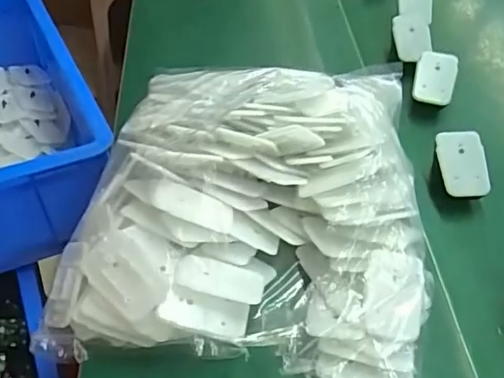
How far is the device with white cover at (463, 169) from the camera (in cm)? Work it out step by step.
Edge pixels: (463, 131), (463, 198)
Actual span ≈ 6.5 cm
Span in pixels = 198 - 131 = 67 px
Focal length ≈ 520 px
Distance from the camera = focal length * actual span / span in pixels = 520 * 6.5 / 67 = 50.4 cm
